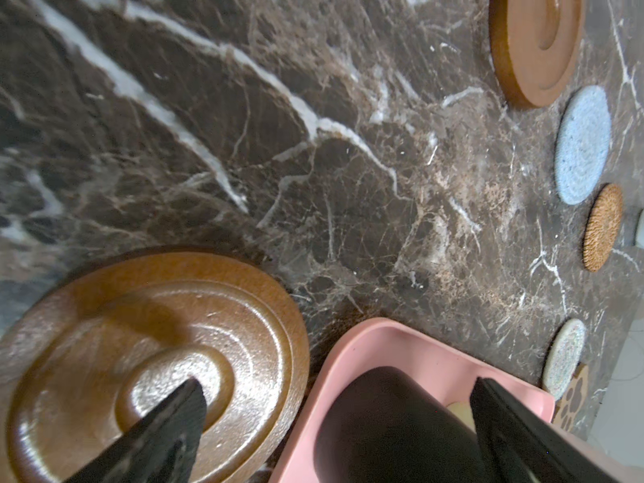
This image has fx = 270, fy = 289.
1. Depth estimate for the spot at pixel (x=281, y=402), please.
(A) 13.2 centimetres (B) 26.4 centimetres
(A)
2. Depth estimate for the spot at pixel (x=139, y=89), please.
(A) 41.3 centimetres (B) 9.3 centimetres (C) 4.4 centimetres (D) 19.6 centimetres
(B)
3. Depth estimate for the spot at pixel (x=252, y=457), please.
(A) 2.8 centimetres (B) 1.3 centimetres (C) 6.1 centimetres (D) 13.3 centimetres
(D)
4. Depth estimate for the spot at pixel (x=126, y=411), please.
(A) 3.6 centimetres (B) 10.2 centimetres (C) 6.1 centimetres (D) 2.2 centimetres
(B)
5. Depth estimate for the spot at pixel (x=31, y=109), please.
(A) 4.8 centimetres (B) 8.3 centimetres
(B)
